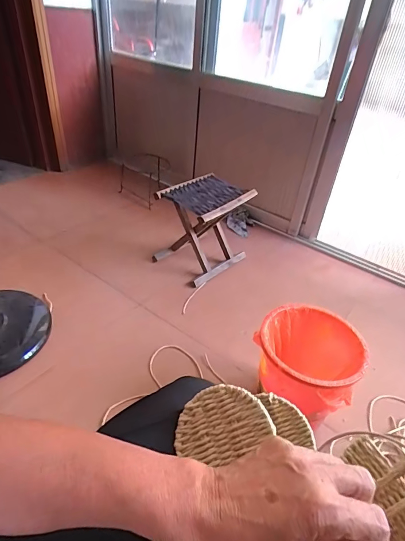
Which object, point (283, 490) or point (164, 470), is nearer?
point (283, 490)

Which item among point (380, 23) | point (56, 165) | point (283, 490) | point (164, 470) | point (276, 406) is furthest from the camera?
point (56, 165)

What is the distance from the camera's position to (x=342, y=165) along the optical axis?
156.0 centimetres

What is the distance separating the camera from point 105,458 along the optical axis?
0.960 ft

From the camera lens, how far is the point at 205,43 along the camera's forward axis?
5.967 ft

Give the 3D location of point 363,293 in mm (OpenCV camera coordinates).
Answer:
(669, 97, 1472)

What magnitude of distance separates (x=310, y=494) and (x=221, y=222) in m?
1.513

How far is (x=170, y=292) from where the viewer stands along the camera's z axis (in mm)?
1325

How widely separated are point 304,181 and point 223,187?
1.428 ft

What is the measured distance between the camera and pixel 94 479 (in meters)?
0.279

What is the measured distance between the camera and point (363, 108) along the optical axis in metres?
1.408

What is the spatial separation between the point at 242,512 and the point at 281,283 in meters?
1.296

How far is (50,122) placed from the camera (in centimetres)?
165.6

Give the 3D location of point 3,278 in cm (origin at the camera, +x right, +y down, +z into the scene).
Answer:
(-78.9, 3.3, 140.4)

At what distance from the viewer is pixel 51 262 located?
54.78 inches

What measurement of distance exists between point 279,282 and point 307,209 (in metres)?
0.395

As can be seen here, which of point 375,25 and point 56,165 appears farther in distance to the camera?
point 56,165

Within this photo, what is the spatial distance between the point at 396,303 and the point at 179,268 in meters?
0.894

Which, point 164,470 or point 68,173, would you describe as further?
point 68,173

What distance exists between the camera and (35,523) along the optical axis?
284mm

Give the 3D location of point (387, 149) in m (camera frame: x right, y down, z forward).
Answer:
(0.844, -0.551, 1.615)

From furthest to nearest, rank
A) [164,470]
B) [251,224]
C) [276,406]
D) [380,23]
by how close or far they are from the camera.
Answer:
1. [251,224]
2. [380,23]
3. [276,406]
4. [164,470]

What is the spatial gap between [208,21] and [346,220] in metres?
1.214
